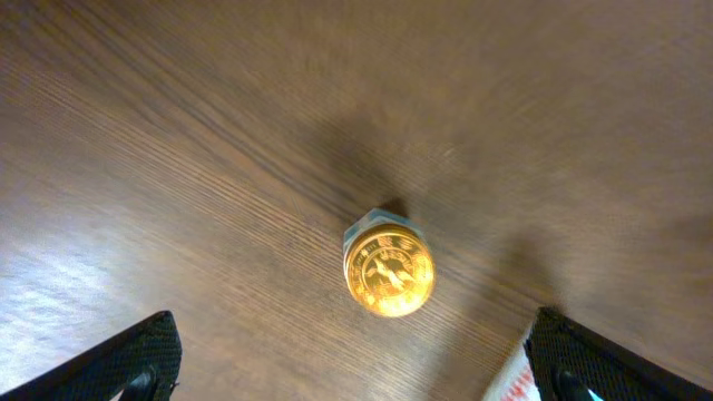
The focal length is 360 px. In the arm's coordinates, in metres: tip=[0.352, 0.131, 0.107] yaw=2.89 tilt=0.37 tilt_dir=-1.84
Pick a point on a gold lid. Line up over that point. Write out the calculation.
Gold lid: pixel (390, 271)
Going straight down, the gripper lands at: (354, 267)
Offset right in the image: about 0.015 m
Offset up in the image: about -0.001 m
Image right, in the arm's axes = (cos(yaw), sin(yaw)) = (cos(2.89), sin(2.89)) = (-0.969, 0.249)
Image up, in the arm's axes = (-sin(yaw), cos(yaw)) = (-0.249, -0.969)
Move = offset right * image right + offset up * image up = 0.015 * (-0.969, 0.249) + (-0.001) * (-0.249, -0.969) = (-0.014, 0.005) m
Goal = tip + move = (0.352, 0.131) + (-0.014, 0.005) = (0.338, 0.136) m
Distance to move = sqrt((-0.014)^2 + 0.005^2) = 0.015 m
Lined up before moving (within 0.02 m)? 0.015 < 0.02, so yes
